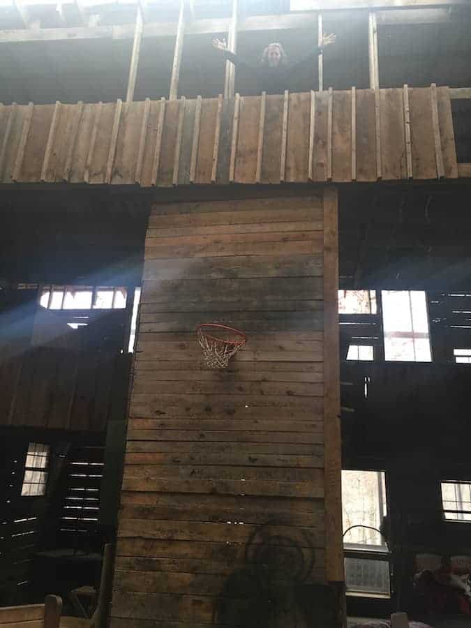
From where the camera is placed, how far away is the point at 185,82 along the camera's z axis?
11555 mm

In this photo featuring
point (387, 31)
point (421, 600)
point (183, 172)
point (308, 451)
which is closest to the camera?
point (308, 451)

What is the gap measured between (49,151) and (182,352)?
3.78m

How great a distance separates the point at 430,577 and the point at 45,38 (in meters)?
15.0

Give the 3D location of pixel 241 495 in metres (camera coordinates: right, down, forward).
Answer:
(0.07, 2.17, 5.95)

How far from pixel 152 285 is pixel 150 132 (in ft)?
7.79

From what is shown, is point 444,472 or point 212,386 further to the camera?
point 444,472

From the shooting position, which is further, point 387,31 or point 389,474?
point 389,474

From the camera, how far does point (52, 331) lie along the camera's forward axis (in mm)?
11000

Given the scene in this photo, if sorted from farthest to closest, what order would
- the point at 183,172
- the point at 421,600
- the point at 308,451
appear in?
the point at 421,600
the point at 183,172
the point at 308,451

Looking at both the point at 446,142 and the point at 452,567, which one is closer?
the point at 446,142

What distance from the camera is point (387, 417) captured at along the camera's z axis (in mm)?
13352

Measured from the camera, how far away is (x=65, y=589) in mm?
12922

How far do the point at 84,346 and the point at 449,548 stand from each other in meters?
10.5

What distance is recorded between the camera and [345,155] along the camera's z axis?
7.00m

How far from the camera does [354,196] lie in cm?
738

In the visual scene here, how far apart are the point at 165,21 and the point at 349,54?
4.00 meters

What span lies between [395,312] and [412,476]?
16.5 ft

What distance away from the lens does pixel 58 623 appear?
13.8 feet

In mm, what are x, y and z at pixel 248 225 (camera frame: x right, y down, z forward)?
(191, -1275, 7172)

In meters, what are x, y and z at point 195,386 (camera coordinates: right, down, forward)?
(-0.53, 0.95, 6.51)

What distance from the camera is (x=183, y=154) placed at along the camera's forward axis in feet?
24.1

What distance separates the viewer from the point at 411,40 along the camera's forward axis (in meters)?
10.3
